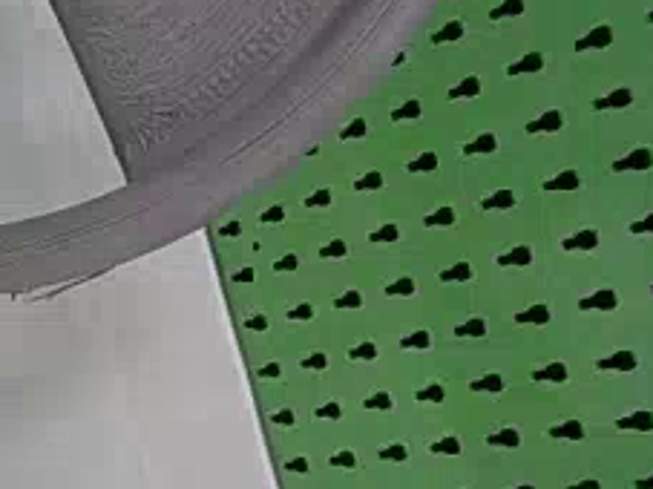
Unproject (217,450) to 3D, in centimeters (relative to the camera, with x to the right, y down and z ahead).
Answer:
(-9.9, 18.7, 55.0)

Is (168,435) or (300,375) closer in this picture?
(168,435)

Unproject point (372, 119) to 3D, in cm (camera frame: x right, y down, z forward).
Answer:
(3.9, -11.3, 58.0)

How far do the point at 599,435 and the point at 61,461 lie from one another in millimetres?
420

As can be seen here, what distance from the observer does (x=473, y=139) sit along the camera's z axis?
555 mm

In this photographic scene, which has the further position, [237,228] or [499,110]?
[237,228]

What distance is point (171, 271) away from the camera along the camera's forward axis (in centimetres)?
56.0

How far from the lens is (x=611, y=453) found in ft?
1.753

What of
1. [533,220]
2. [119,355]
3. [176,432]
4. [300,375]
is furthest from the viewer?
[300,375]

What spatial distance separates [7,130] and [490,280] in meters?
0.407

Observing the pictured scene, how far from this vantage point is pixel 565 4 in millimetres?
528

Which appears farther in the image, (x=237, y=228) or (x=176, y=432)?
(x=237, y=228)

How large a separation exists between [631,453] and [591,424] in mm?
34

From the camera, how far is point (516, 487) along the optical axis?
1.830 ft

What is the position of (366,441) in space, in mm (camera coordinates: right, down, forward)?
(36, 187, 597)

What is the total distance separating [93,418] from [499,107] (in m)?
0.406

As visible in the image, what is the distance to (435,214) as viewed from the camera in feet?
1.881

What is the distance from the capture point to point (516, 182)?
54.6 centimetres

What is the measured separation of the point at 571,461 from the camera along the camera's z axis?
0.544 meters

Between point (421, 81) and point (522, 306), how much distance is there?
8.26 inches

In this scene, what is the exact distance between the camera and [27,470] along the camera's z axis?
0.351 metres

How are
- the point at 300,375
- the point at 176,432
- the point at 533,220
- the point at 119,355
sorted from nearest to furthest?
1. the point at 119,355
2. the point at 176,432
3. the point at 533,220
4. the point at 300,375

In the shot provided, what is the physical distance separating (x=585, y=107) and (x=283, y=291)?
30.1 cm
